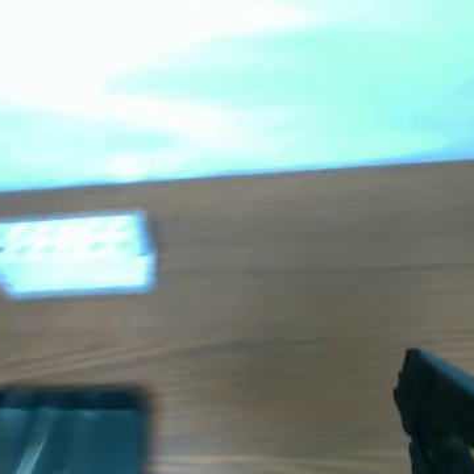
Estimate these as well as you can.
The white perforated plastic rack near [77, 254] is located 40.1 centimeters from the end effector's fingertips.
